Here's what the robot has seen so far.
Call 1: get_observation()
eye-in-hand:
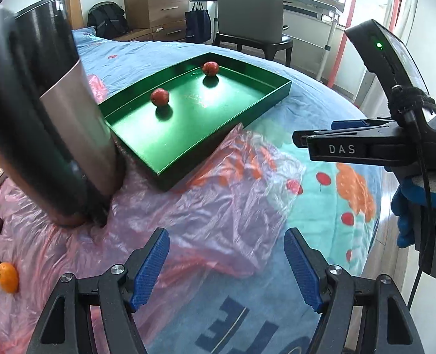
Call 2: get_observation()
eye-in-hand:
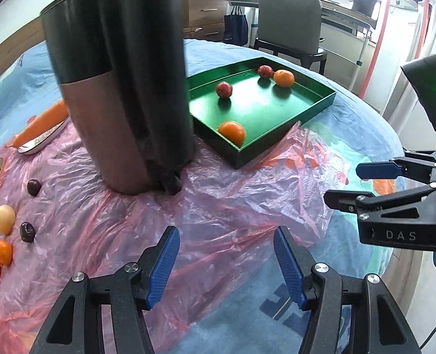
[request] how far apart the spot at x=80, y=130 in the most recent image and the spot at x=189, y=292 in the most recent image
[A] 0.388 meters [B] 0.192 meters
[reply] B
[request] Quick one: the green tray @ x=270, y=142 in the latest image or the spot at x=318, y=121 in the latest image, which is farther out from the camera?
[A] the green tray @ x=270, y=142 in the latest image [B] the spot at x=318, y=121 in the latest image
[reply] B
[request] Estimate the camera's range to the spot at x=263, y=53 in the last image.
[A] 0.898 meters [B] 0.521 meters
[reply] B
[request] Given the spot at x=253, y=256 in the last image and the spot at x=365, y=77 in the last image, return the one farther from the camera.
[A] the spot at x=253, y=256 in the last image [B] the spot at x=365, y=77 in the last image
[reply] B
